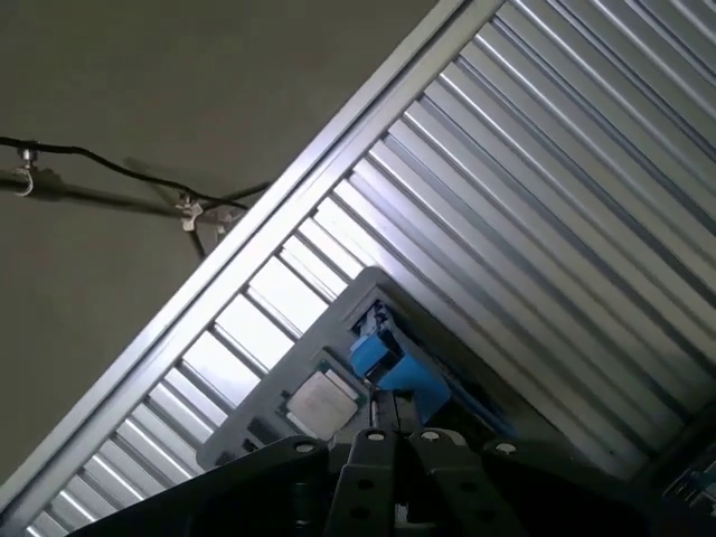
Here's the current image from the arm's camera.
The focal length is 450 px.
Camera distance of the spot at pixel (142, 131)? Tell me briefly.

The depth of the spot at pixel (142, 131) is 111.2 centimeters.

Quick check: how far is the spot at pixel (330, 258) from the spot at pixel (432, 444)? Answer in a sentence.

The vector from the spot at pixel (330, 258) to the spot at pixel (432, 444) has a length of 24.0 centimeters.

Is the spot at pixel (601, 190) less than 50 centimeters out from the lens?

Yes

